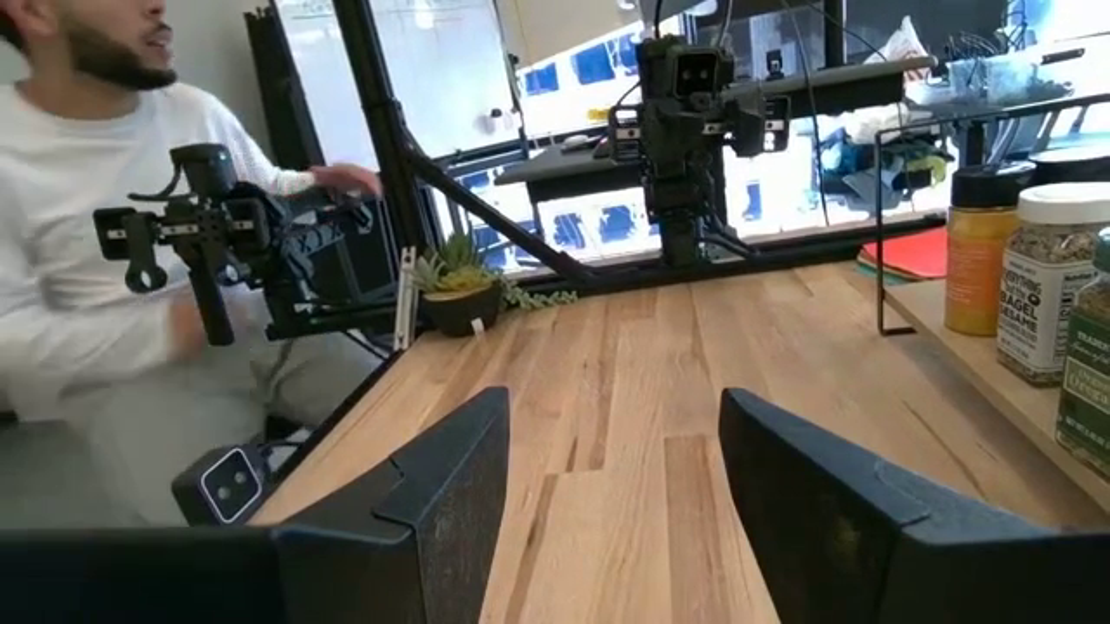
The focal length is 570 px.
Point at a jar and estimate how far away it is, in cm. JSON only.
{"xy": [989, 184], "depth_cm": 35.9}
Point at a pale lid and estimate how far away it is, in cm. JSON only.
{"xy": [1058, 205], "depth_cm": 29.5}
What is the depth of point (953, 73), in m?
2.096
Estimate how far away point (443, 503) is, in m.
0.067
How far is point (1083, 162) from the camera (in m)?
0.355
